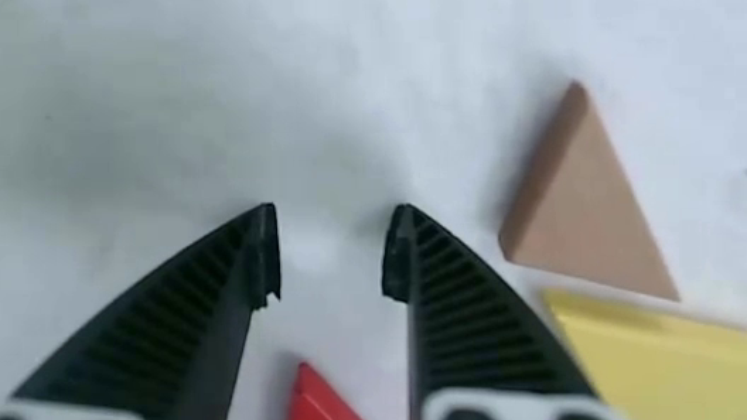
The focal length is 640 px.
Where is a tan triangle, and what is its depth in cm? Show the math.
Location: (577, 197)
Opposite edges: (500, 247), (631, 189)
Apparent span = √((631 − 500)² + (247 − 189)²) = 143 px
True span ≈ 2.5 cm
Depth = focal length × true span / apparent span = 640 × 2.5 / 143 = 11.2 cm
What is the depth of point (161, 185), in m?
0.122
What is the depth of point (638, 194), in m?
0.116
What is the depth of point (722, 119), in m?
0.109
